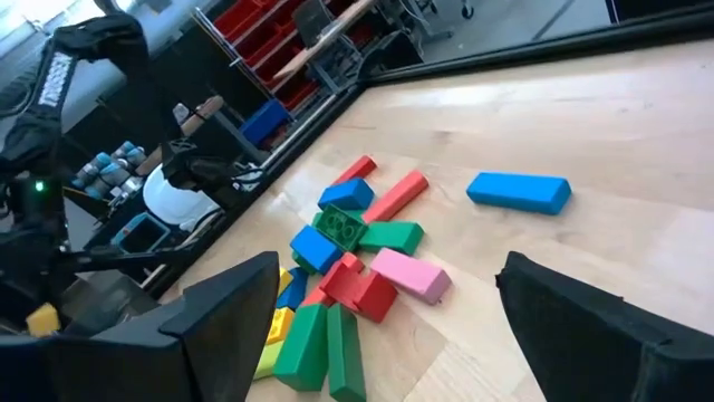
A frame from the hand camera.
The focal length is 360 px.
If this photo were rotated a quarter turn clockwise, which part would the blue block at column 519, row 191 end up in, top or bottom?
bottom
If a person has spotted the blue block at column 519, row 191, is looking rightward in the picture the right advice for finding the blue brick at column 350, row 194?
no
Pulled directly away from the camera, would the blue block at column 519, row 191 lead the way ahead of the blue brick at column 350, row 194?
no
